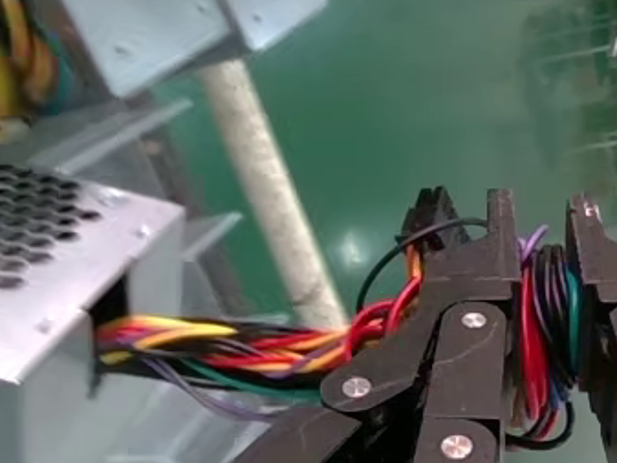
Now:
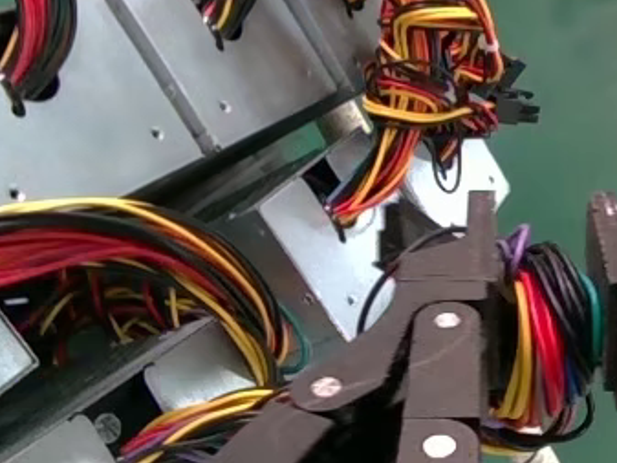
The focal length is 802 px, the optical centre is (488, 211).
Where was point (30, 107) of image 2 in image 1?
out of view
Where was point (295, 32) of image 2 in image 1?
out of view
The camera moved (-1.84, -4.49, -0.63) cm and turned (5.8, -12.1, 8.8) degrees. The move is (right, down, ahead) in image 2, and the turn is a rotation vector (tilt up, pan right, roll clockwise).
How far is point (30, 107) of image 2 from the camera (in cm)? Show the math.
In image 1: out of view, so can't triangulate
Estimated depth ≈ 21.7 cm
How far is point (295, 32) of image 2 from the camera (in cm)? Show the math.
In image 1: out of view, so can't triangulate
Estimated depth ≈ 32.3 cm
